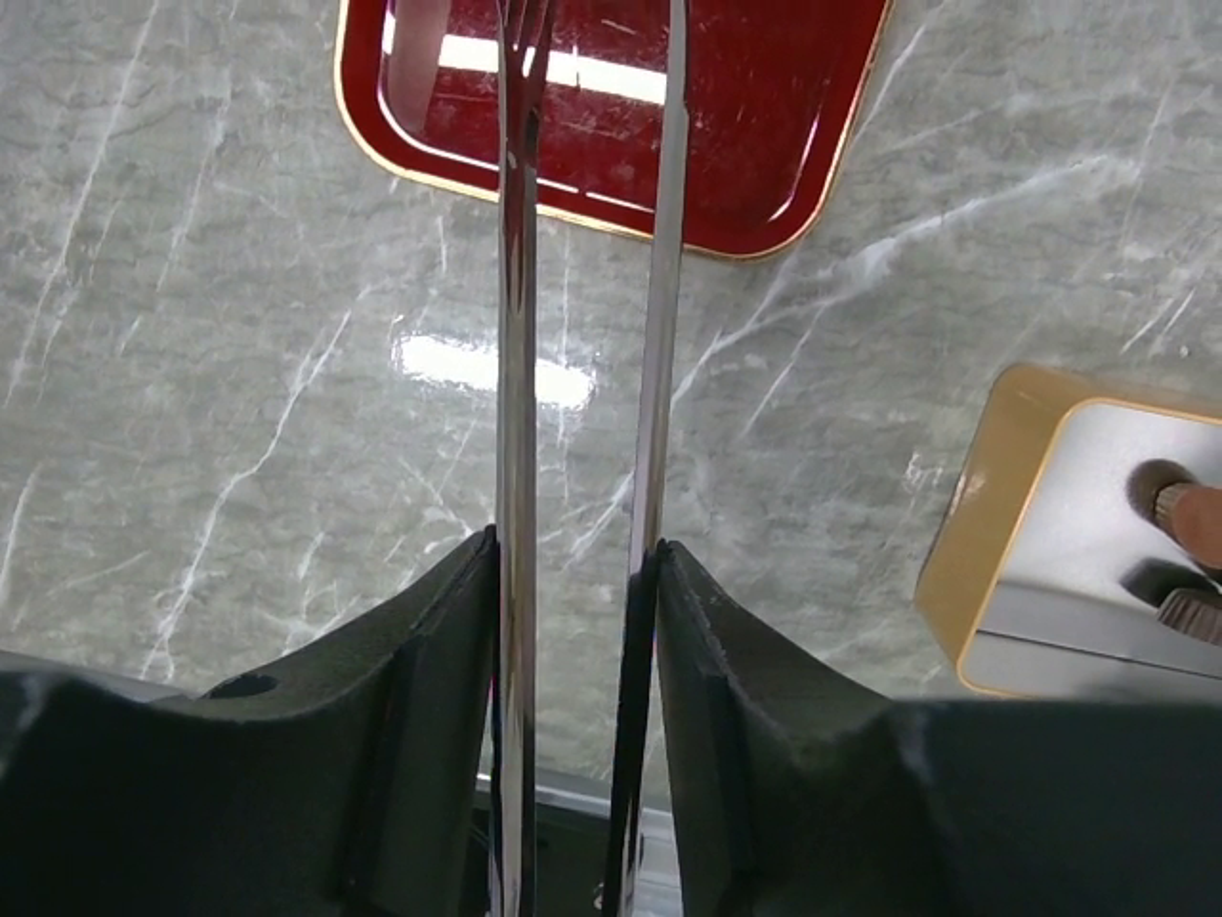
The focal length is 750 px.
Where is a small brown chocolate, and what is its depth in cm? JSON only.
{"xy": [1186, 507], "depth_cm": 27.6}
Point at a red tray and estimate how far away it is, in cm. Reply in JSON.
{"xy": [778, 65], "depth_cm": 24.9}
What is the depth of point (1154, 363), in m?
0.277
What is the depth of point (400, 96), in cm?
26.0
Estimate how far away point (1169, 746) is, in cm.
3.3
